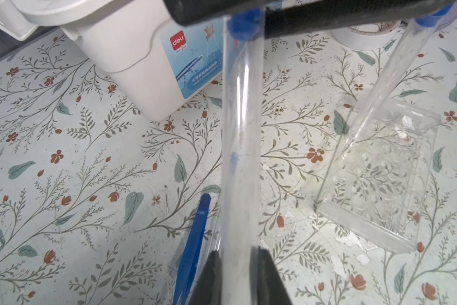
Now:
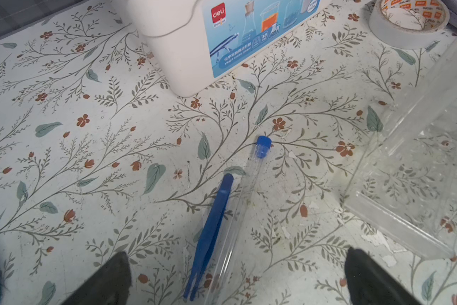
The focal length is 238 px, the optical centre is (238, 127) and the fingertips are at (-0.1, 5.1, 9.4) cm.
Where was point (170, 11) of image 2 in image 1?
[127, 48]
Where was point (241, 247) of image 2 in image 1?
[222, 266]
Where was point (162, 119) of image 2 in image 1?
[136, 146]
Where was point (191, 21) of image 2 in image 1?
[151, 52]
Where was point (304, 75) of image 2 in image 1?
[272, 86]
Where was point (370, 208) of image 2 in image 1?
[341, 211]
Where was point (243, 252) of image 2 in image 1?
[225, 270]
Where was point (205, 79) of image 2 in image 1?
[175, 102]
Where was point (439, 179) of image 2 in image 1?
[403, 175]
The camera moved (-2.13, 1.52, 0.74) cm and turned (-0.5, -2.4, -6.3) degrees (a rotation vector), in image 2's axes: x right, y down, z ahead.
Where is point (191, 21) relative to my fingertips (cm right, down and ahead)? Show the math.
In image 1: (151, 52)
Lens distortion: small, but non-square pixels can throw off triangulation
Depth ≈ 21.5 cm
Right of the camera ≈ -4.2 cm
Down from the camera ≈ -9.0 cm
From the fingertips = (right, down, depth) − fingertips = (-4.2, -9.0, 21.5) − (-0.1, 5.1, 9.4) = (-4.1, -14.1, 12.1) cm
Between the fingers? no
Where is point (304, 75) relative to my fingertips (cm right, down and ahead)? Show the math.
In image 1: (272, 86)
Lens distortion: small
Corrected for the turn = (272, 86) rotated by (0.5, 2.4, 6.3) degrees = (287, 88)
Shift in x = 287 − 304 = -17 px
Pixels from centre = 287 − 238 = 49 px
Depth = (focal length × move right − pixels from centre × move ahead) / shift = (238 × (-2.13) − 49 × 0.74) / (-17) = (-506.94 − 36.26) / (-17) = -543.2 / (-17) = 32.0 cm
Right of the camera ≈ 8.9 cm
Down from the camera ≈ -6.5 cm
From the fingertips = (right, down, depth) − fingertips = (8.9, -6.5, 32.0) − (-0.1, 5.1, 9.4) = (9.0, -11.6, 22.6) cm
Between the fingers? no
